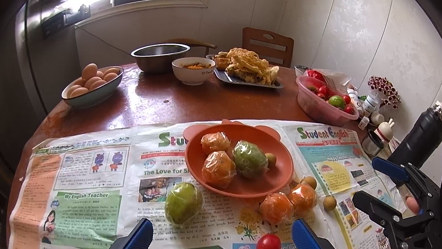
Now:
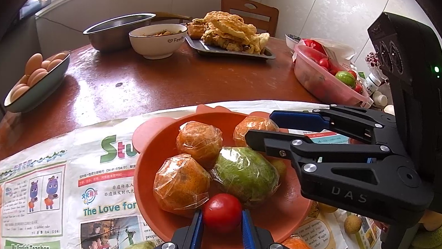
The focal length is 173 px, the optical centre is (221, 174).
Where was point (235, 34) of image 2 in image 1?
[251, 69]
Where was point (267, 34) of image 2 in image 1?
[277, 67]
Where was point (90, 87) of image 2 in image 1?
[142, 100]
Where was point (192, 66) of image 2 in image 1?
[219, 93]
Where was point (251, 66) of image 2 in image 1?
[262, 95]
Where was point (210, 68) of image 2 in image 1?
[232, 95]
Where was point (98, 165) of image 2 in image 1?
[157, 147]
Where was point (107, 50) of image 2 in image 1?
[151, 72]
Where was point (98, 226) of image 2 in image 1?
[154, 181]
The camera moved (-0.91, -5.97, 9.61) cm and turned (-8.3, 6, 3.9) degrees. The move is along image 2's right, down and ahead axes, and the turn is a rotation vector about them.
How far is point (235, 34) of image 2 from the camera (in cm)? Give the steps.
In image 1: (251, 69)
Lens distortion: too large to triangulate
Estimated depth: about 28.6 cm
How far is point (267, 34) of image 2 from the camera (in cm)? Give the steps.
In image 1: (277, 67)
Lens distortion: too large to triangulate
Estimated depth: about 32.4 cm
